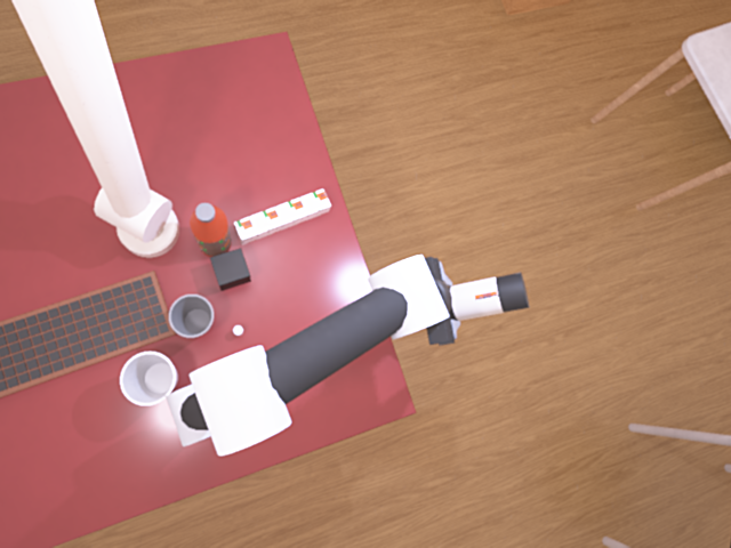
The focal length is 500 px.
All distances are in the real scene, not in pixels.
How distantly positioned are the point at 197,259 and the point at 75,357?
0.277 meters

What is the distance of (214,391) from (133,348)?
0.545 m

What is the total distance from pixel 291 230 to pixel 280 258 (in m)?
0.065

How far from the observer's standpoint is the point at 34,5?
0.399 m

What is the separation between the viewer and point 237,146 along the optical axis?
1.029 meters

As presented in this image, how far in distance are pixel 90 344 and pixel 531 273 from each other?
1436mm

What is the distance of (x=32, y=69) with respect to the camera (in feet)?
5.193

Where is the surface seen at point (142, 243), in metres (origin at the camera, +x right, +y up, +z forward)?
(-0.420, 0.057, 0.916)

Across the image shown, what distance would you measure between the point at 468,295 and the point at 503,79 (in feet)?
4.634

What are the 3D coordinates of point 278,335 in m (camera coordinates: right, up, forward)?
(-0.171, -0.120, 0.969)

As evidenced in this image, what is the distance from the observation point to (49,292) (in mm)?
897

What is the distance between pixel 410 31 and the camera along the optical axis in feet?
6.262

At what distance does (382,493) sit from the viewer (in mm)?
1548

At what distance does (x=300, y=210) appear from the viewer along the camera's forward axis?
988 mm

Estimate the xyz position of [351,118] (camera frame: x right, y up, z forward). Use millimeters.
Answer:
(-51, 558, 1784)

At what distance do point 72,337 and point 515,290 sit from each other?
776 mm

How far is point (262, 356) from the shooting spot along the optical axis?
1.530 ft

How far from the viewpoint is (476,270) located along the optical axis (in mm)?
1766
